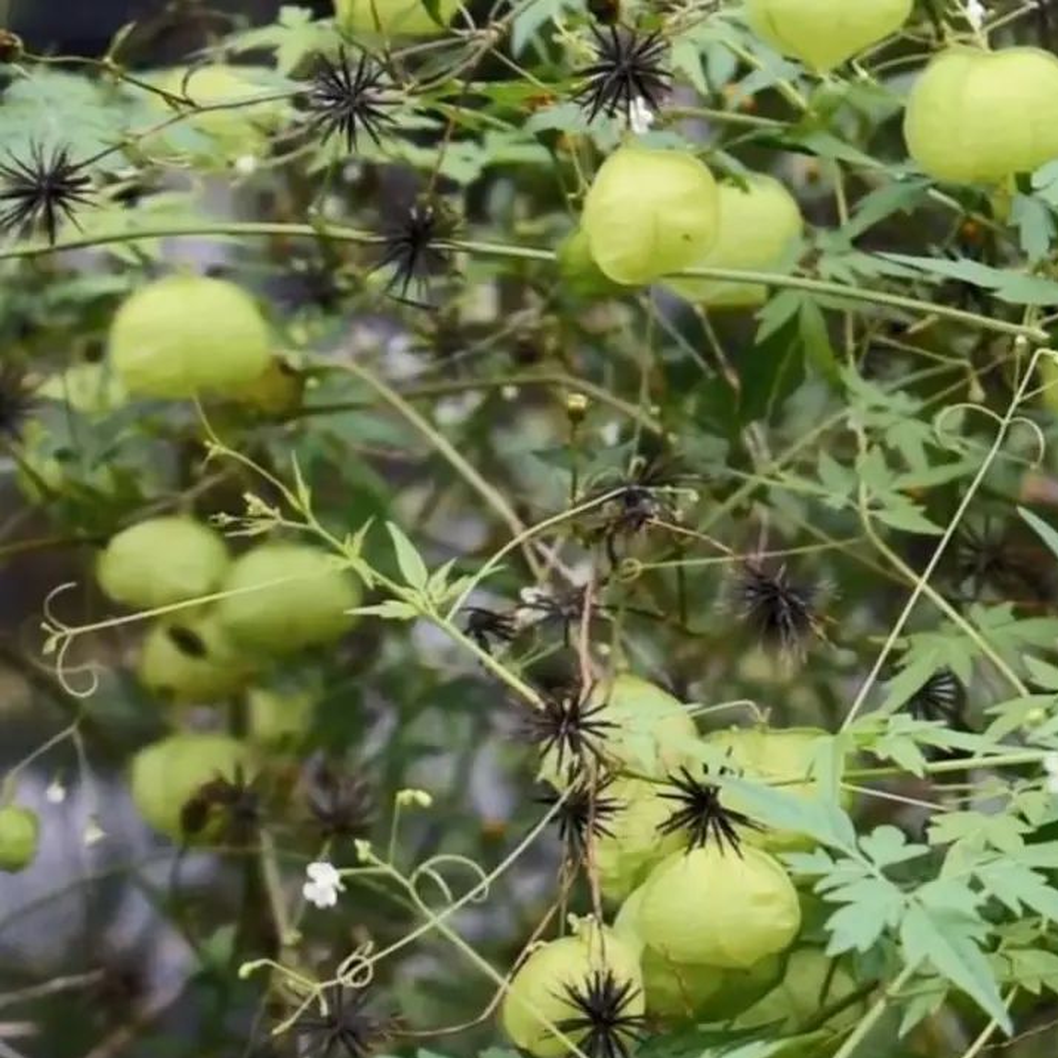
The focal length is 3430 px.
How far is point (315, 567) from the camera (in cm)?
73.9
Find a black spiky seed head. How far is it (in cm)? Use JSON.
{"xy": [602, 1018], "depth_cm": 55.7}
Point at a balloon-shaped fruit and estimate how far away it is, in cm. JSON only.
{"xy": [993, 114], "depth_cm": 63.2}
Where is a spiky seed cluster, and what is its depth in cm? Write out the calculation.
Position in the image: (352, 99)
Opposite edges: (339, 48), (354, 151)
Size in the image = √((354 - 339)² + (151 - 48)²) = 104 px
Actual size ≈ 1.9 cm
Depth = focal length · actual size / size in the image = 3430 · 1.9 / 104 = 62.7 cm
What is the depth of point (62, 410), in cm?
83.0
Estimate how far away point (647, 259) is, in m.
0.621
